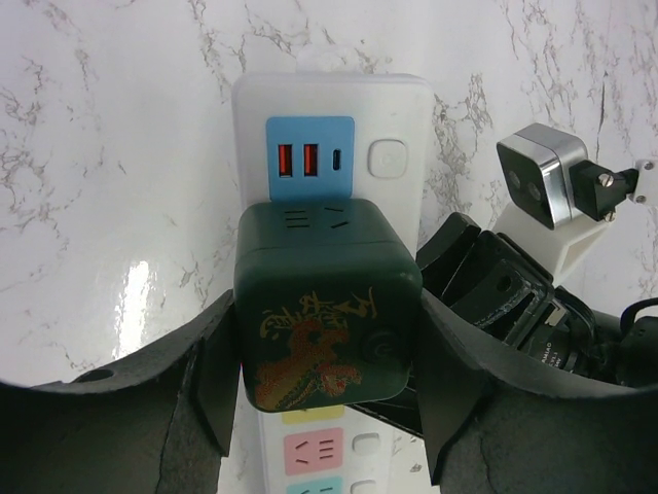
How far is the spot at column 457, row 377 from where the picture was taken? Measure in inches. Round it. 4 inches
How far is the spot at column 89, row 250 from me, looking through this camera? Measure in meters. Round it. 0.26 meters
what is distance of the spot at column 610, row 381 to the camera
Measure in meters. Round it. 0.21 meters
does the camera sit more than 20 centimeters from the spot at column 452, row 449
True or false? false
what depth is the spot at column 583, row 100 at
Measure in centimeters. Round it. 39 centimeters
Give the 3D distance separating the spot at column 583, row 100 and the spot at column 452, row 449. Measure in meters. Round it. 0.42 meters
